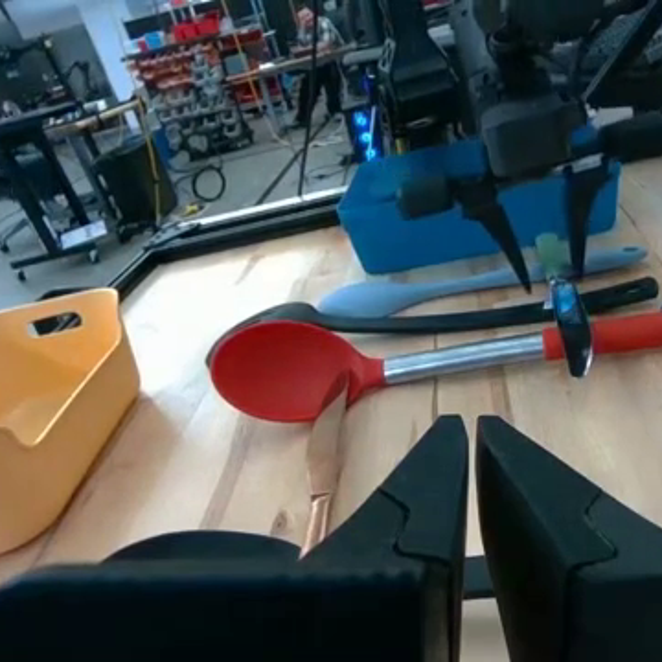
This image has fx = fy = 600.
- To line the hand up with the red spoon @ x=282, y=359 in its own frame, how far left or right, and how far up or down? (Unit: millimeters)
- 97 mm to the left, then 90 mm down
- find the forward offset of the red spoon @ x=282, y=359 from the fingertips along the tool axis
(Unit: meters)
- 0.259 m
